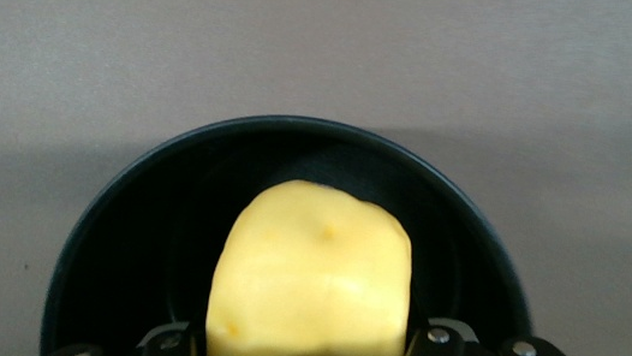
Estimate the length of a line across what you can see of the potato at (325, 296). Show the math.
Actual size ≈ 5.3 cm
Opposite edges: (209, 296), (410, 296)
Apparent size = 410 − 209 = 201 px
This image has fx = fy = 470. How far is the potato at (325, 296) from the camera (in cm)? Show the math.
Distance from the camera = focal length × actual size ÷ apparent size = 470 × 5.3 ÷ 201 = 12.4 cm
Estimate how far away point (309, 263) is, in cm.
12.0
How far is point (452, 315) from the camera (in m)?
0.220
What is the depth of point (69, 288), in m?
0.163
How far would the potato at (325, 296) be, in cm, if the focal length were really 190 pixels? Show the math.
Distance from the camera = focal length × actual size ÷ apparent size = 190 × 5.3 ÷ 201 = 5.0 cm
